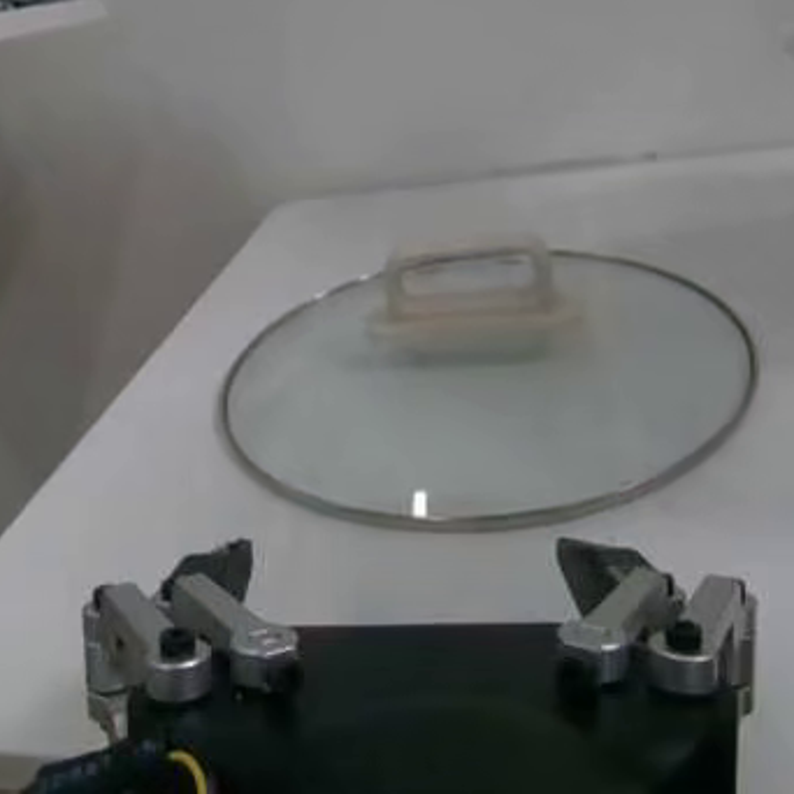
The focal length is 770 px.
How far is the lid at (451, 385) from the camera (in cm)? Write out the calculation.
True size ≈ 27.4 cm
Endpoints: (226, 385), (753, 385)
Size in pixels = 753 − 226 = 527 px
Depth = focal length × true size ÷ size in pixels = 770 × 27.4 ÷ 527 = 40.0 cm
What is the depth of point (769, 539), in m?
0.278
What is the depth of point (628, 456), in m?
0.327
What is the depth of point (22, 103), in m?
0.763
